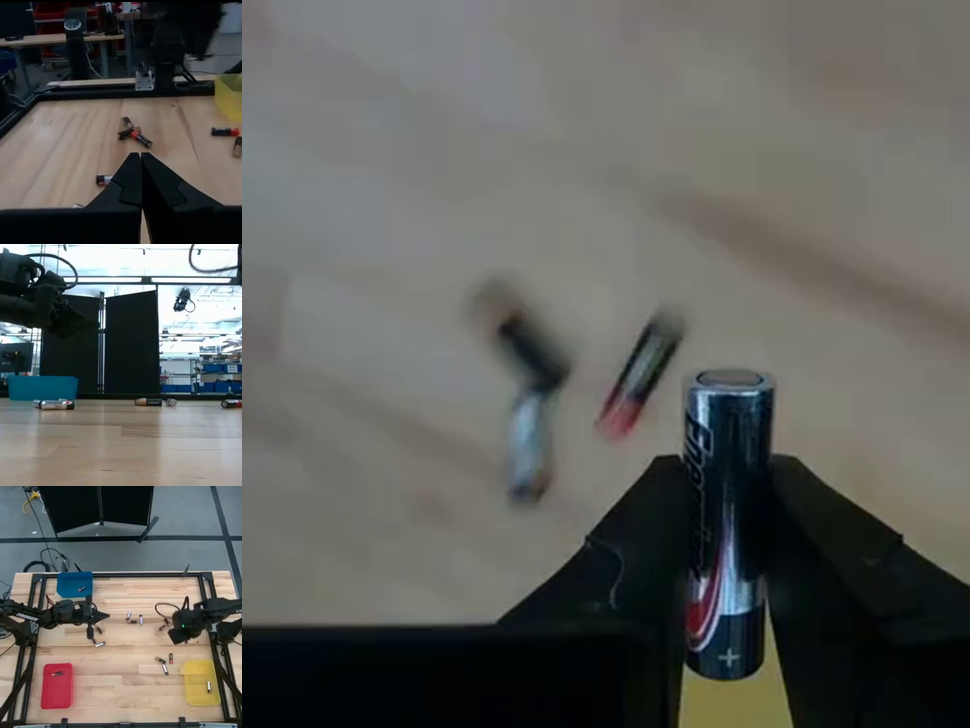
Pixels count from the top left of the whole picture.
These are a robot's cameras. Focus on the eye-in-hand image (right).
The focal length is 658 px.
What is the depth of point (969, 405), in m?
0.230
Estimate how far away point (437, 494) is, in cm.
30.3
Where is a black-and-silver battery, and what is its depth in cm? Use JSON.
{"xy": [723, 504], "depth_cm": 9.3}
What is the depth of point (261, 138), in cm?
25.5
